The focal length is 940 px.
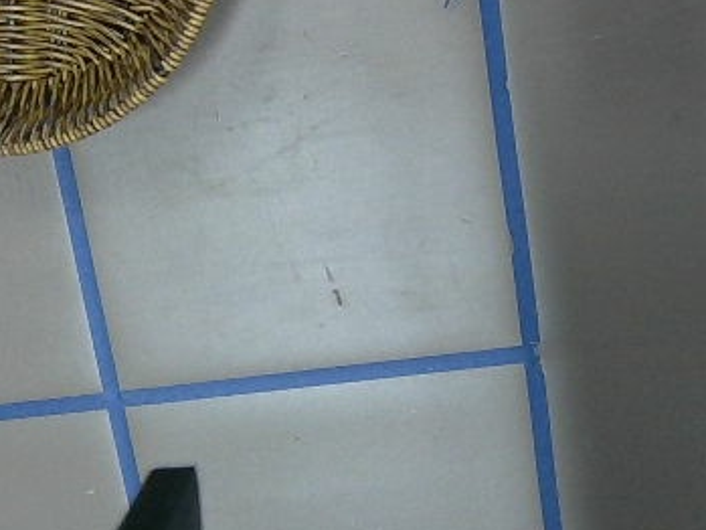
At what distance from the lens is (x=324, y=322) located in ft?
1.704

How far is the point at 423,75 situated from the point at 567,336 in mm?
160

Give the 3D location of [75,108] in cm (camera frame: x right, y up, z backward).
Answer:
(-14.2, 8.0, -48.0)

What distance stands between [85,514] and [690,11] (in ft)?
1.440

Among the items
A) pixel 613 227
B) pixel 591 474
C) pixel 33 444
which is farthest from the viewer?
pixel 33 444

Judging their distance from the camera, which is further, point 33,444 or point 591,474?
point 33,444

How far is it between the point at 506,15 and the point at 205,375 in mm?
258

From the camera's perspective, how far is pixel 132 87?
0.466 m

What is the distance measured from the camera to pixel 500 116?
0.478 metres

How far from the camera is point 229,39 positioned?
0.483m

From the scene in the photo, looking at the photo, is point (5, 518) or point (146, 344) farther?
point (5, 518)

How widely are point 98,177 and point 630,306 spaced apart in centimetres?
29.5

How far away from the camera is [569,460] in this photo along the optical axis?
0.524m

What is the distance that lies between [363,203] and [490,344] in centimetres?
10.4

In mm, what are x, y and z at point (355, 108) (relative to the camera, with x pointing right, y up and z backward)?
(1, 82, -486)

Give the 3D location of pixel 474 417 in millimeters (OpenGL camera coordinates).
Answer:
(67, -84, -524)

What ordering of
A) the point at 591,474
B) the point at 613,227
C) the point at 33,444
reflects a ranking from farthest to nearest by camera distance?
the point at 33,444
the point at 591,474
the point at 613,227

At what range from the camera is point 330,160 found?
49.5 centimetres

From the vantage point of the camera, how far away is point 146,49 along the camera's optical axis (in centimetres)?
47.1

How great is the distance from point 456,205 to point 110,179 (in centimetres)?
18.8

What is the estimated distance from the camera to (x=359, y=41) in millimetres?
476

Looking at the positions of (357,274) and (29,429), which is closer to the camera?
(357,274)

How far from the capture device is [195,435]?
54.7cm
